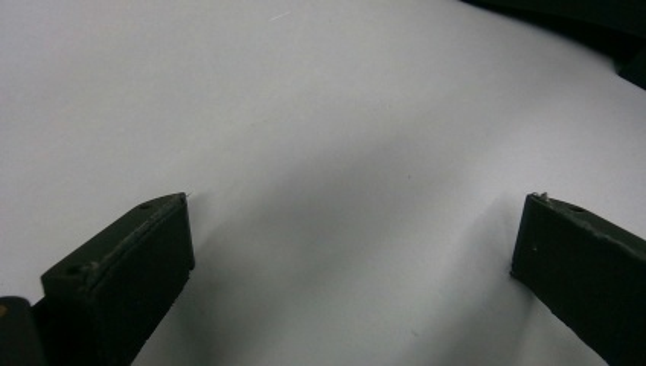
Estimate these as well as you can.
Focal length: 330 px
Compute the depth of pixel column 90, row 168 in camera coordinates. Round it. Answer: 12 centimeters
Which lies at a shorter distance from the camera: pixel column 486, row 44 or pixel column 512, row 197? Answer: pixel column 512, row 197
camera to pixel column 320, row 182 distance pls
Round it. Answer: 11 centimeters
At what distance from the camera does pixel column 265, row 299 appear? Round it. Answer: 10 centimeters
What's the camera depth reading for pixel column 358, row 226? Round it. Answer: 11 centimeters
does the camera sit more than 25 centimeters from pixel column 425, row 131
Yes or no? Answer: no
